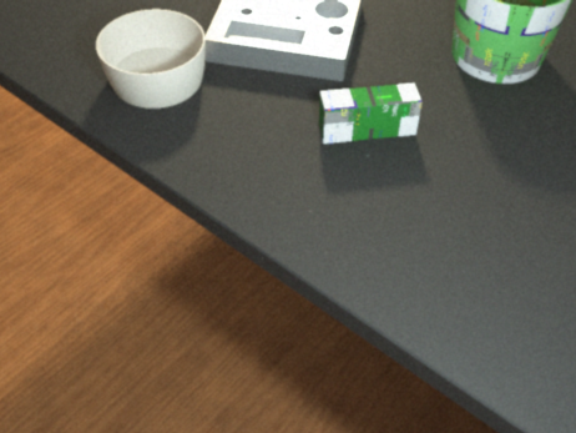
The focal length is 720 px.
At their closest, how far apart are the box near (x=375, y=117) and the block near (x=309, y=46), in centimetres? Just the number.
7

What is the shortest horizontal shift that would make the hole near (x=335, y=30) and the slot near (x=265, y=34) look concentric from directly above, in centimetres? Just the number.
9

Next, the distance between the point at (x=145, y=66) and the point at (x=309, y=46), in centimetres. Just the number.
20

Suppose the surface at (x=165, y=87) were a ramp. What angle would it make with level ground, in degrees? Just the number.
82

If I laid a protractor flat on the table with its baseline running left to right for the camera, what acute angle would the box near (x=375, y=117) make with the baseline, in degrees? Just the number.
8

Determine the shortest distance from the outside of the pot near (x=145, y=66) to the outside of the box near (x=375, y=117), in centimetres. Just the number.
15

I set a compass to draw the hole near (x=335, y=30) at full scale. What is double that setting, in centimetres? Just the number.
2

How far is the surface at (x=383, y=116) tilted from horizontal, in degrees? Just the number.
90

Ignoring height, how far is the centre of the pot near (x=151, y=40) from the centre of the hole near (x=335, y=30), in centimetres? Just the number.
22

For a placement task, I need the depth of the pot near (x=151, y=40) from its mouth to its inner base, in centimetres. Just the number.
5

